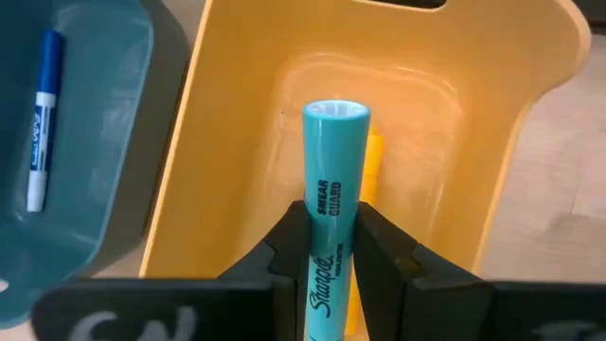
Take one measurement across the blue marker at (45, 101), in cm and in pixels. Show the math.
Physical size ≈ 13.4 cm
Edges: (33, 212), (54, 31)
Apparent size = sqrt((54 - 33)^2 + (212 - 31)^2) = 182 px
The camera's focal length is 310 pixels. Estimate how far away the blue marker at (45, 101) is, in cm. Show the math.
Distance from the camera = focal length * physical size / apparent size = 310 * 13.4 / 182 = 22.8 cm
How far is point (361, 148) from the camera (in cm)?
8.5
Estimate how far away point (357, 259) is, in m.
0.09
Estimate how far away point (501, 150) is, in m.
0.13
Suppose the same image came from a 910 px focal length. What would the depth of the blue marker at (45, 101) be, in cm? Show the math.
Distance from the camera = focal length * physical size / apparent size = 910 * 13.4 / 182 = 67.0 cm
